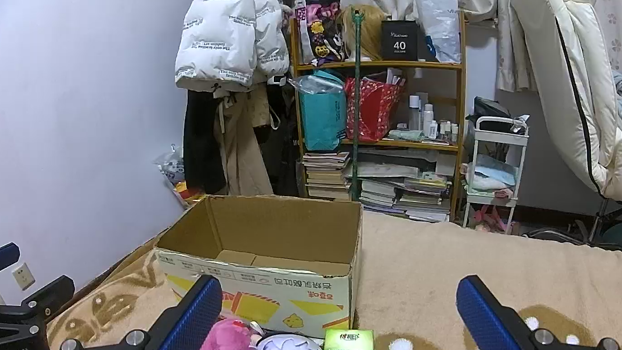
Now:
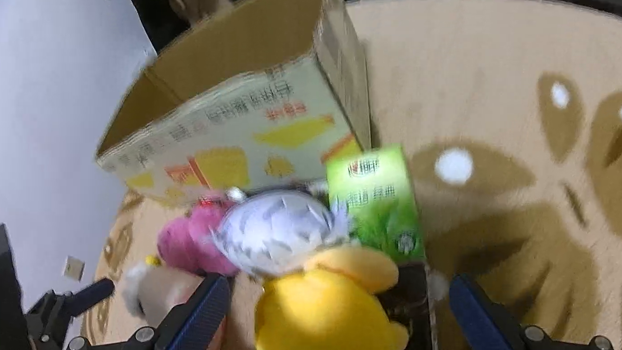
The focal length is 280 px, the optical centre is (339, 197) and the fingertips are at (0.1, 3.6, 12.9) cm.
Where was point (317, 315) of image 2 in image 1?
out of view
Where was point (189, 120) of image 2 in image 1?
[261, 275]
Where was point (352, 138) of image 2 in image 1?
[347, 319]
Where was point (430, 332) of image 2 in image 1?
out of view
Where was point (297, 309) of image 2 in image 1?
out of view
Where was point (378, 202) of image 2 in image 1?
out of view
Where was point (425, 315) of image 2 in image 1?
out of view
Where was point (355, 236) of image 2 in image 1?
out of view
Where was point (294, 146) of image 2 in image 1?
[311, 314]
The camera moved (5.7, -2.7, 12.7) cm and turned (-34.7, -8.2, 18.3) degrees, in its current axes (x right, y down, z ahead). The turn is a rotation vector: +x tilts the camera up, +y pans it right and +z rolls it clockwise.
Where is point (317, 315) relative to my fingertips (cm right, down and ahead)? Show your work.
In image 1: out of view, so can't triangulate
Depth by eye ≈ 11.8 cm
Right of the camera ≈ -1.0 cm
Down from the camera ≈ 5.3 cm
From the fingertips = (right, down, depth) - fingertips = (-1.0, 5.3, 11.8) - (0.1, 3.6, 12.9) = (-1.1, 1.7, -1.1) cm
Would the fingertips close on that exact spot? maybe
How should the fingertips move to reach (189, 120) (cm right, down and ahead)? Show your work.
In image 1: (261, 275)
Lens distortion: too large to triangulate
Depth by eye ≈ 15.3 cm
Right of the camera ≈ -9.4 cm
Down from the camera ≈ -4.8 cm
From the fingertips = (right, down, depth) - fingertips = (-9.4, -4.8, 15.3) - (0.1, 3.6, 12.9) = (-9.5, -8.4, 2.4) cm
Would the fingertips close on that exact spot? no
